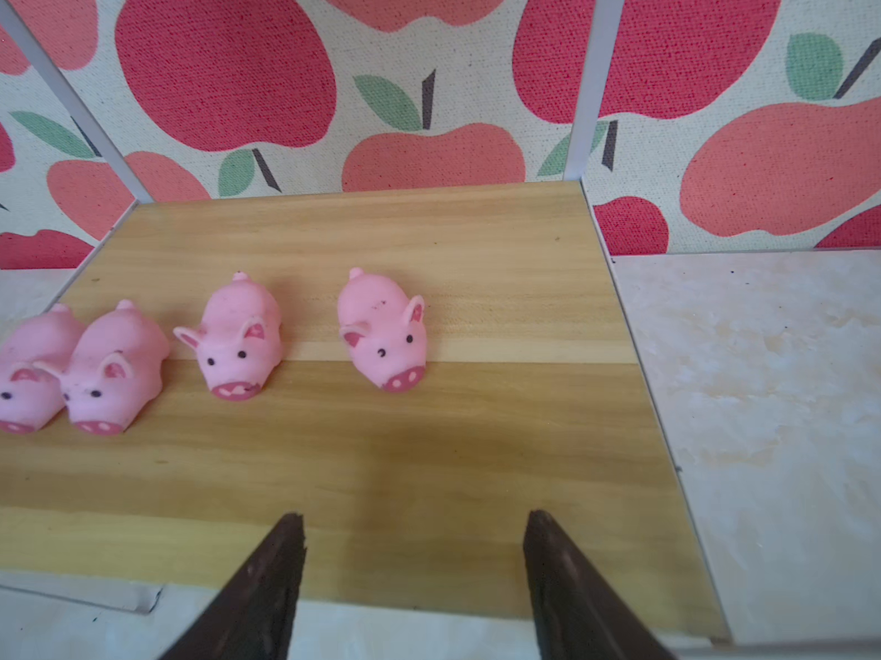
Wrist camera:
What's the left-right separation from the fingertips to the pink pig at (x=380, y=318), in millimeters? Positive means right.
-10
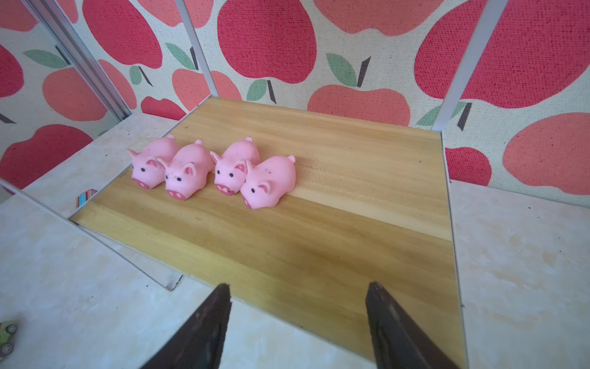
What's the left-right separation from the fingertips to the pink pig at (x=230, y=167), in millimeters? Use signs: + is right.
-51
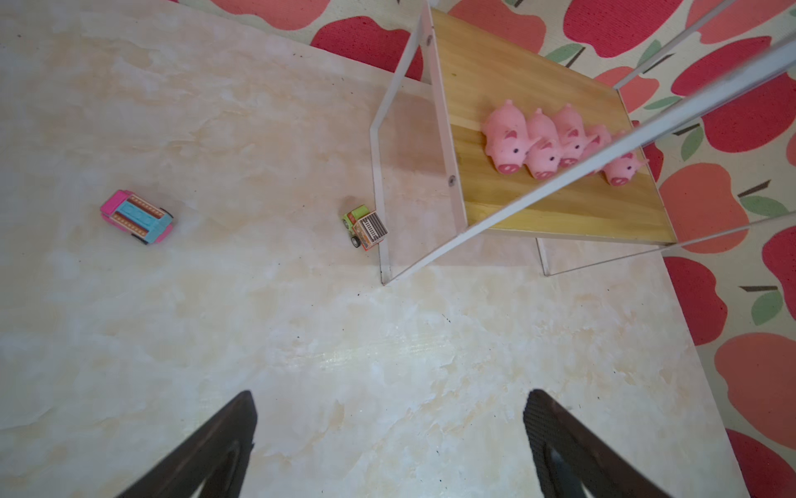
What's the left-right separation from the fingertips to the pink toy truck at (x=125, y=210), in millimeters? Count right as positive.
-209
